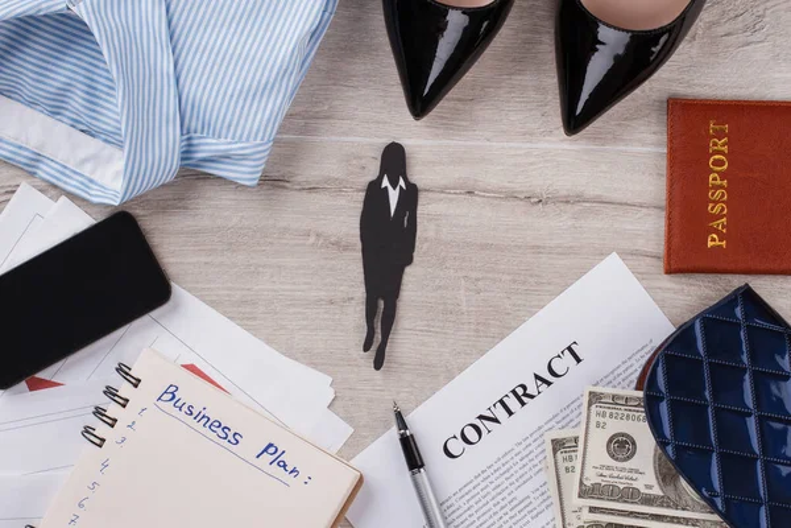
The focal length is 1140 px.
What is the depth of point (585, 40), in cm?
62.5
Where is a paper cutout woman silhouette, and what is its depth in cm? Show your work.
Pixel: (386, 243)
Edges: (376, 367), (397, 143)
Apparent size = sqrt((397 - 376)**2 + (367 - 143)**2) = 225 px
Physical size ~ 13.3 cm
Distance from the camera = focal length * physical size / apparent size = 1140 * 13.3 / 225 = 67.4 cm
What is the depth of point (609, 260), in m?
0.672
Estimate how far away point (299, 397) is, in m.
0.673
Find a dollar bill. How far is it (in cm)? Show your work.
Pixel: (629, 461)
Edges: (583, 401), (684, 518)
Apparent size = sqrt((684 - 583)**2 + (518 - 401)**2) = 155 px
Physical size ~ 8.7 cm
Distance from the camera = focal length * physical size / apparent size = 1140 * 8.7 / 155 = 64.0 cm
